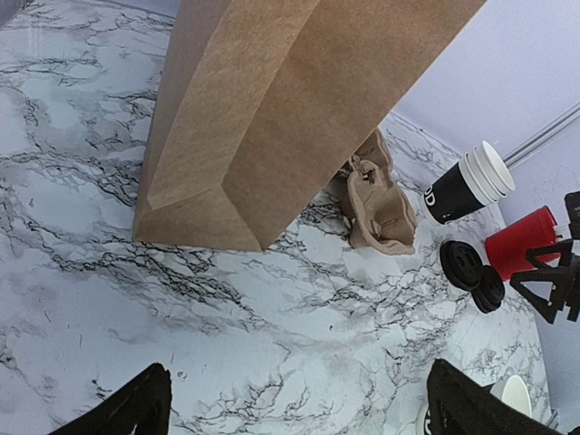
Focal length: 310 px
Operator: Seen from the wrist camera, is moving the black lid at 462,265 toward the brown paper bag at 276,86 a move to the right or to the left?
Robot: Left
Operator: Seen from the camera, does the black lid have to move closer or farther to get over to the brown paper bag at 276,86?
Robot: Closer
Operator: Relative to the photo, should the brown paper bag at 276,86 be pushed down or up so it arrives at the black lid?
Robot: Down
